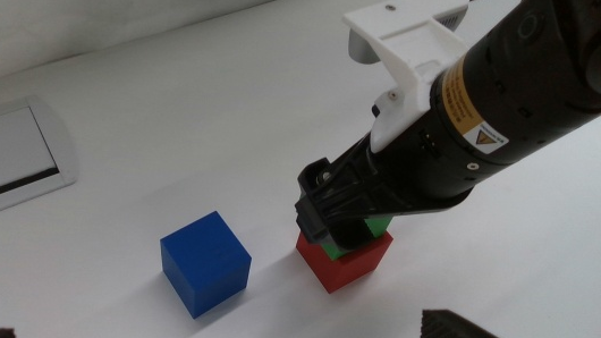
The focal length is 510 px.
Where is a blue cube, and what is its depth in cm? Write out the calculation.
Pixel: (206, 259)
Edge pixels: (185, 227), (227, 297)
Apparent size = √((227 - 185)² + (297 - 227)²) = 82 px
True size ≈ 6.2 cm
Distance from the camera = focal length × true size / apparent size = 510 × 6.2 / 82 = 38.6 cm
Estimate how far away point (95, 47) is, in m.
0.56
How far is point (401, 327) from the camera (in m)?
0.39
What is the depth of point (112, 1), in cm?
52.9
